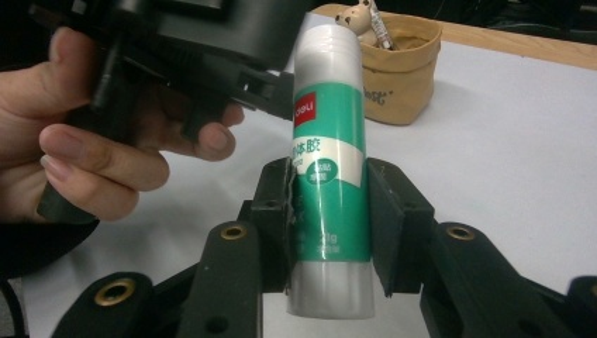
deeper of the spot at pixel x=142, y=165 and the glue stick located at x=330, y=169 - the spot at pixel x=142, y=165
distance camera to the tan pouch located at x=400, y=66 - 9.7 in
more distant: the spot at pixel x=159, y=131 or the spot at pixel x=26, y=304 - the spot at pixel x=26, y=304
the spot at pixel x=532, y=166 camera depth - 9.1 in
